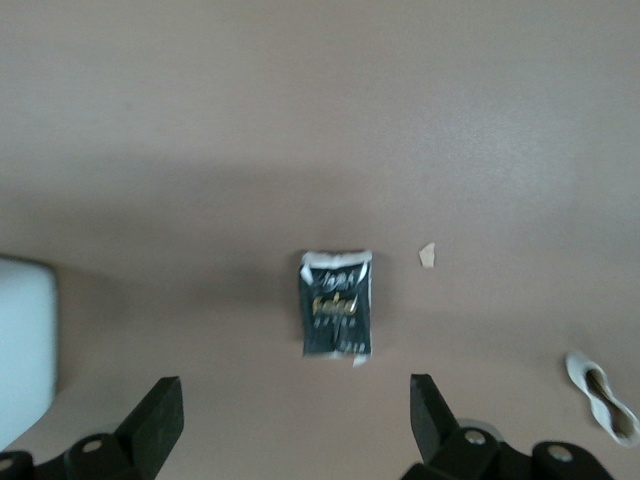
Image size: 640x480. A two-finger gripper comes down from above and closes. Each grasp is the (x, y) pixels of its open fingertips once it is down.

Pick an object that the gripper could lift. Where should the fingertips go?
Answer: [[289, 302], [384, 303]]

